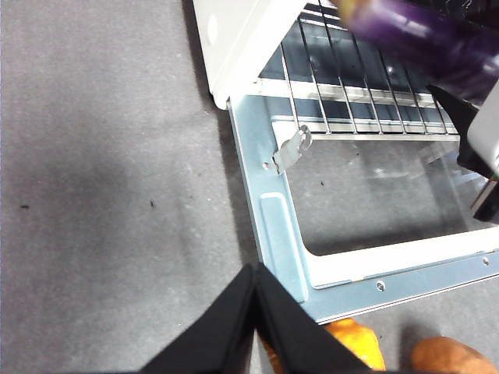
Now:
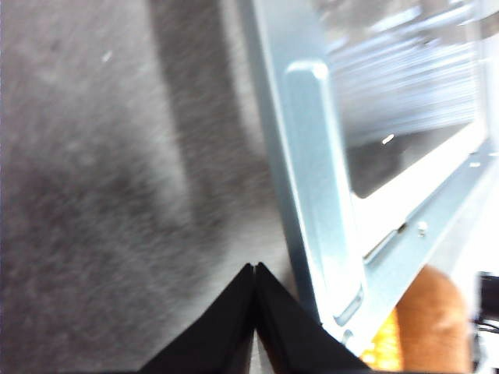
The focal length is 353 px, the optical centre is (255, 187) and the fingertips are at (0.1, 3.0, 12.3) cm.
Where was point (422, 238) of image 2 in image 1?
[380, 291]
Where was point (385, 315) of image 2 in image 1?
[329, 316]
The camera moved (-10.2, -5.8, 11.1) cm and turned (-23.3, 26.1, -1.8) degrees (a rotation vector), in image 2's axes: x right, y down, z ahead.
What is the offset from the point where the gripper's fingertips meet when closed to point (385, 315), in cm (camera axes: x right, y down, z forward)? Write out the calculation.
Same point in image 1: (329, 316)
Lens distortion: small
Corrected for the turn = (329, 316) rotated by (23.3, -26.1, 1.8) degrees = (162, 165)
Parallax in x = 162 - 385 = -223 px
Pixels from centre = 162 - 255 = -93 px
Depth = (focal length × move right - pixels from centre × move ahead) / parallax = (353 × (-10.2) - (-93) × 11.1) / (-223) = (-3600.6 - (-1032.3)) / (-223) = -2568.3 / (-223) = 11.5 cm
Right of the camera = (x - centre x) × depth / focal length = (385 - 255) × 11.5 / 353 = 4.2 cm
Down from the camera = (y - centre y) × depth / focal length = (315 - 187) × 11.5 / 353 = 4.2 cm
From the fingertips = (right, down, depth) - fingertips = (4.2, 4.2, 11.5) - (0.1, 3.0, 12.3) = (4.1, 1.2, -0.8) cm
Would closing now pinch that exact spot? maybe
